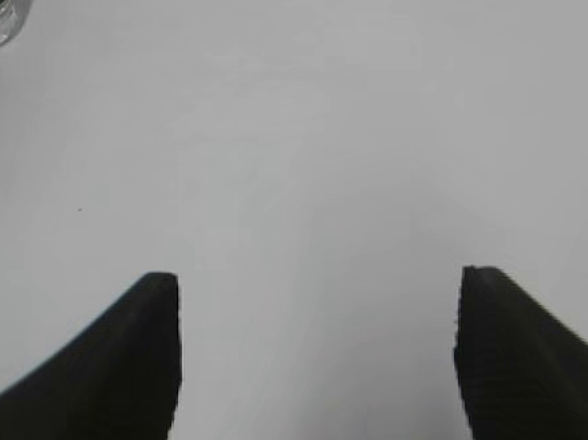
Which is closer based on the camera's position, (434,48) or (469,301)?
(469,301)

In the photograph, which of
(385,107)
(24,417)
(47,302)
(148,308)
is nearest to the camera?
(24,417)

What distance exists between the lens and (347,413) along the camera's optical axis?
0.339 meters

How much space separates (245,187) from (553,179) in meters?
0.197

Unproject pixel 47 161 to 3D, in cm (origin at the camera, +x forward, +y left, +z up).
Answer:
(43.3, 15.8, 3.8)

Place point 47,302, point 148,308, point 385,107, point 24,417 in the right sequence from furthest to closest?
point 385,107 → point 47,302 → point 148,308 → point 24,417

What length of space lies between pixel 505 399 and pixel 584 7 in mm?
491

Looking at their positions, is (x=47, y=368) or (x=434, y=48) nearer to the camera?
(x=47, y=368)

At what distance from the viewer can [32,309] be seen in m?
0.377

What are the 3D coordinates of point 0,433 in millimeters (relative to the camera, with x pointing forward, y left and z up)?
(75, 31, -23)

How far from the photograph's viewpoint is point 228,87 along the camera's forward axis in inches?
18.28

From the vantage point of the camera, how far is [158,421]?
0.110 metres

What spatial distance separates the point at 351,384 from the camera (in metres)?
0.347

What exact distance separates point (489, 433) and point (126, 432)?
55 mm

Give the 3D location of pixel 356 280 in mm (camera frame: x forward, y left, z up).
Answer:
(380, -36, -35)

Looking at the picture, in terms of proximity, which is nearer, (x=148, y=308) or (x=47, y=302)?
(x=148, y=308)

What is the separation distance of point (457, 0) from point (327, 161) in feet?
0.632

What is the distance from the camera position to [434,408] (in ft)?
1.114

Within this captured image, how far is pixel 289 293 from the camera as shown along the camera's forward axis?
0.377m

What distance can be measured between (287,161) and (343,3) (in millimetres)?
163

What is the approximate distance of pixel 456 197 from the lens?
1.340 feet

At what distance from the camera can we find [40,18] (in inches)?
20.02

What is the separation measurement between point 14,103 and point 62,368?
0.418 meters
